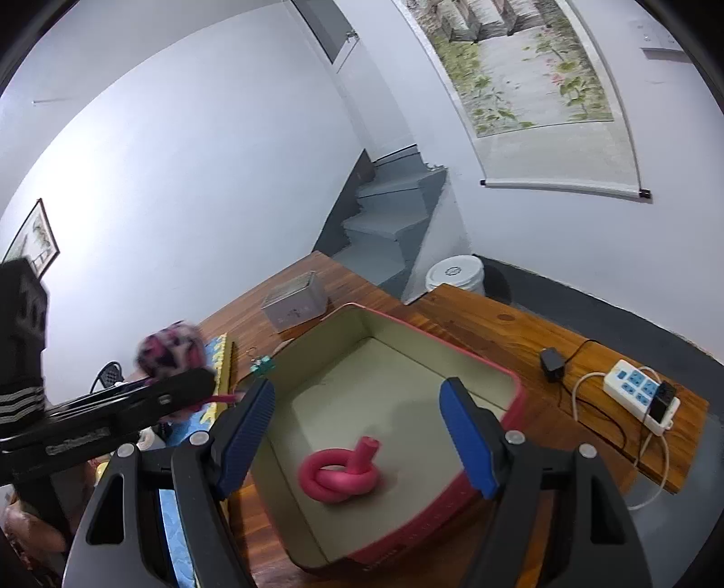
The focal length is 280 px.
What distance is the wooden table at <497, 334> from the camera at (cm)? 66.9cm.
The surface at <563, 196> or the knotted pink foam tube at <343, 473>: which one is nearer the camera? The knotted pink foam tube at <343, 473>.
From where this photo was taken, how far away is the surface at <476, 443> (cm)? 7.5cm.
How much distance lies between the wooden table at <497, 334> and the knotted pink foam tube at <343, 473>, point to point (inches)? 24.6in.
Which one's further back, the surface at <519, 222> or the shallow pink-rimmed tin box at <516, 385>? The surface at <519, 222>.
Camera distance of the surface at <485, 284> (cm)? 152.5cm.
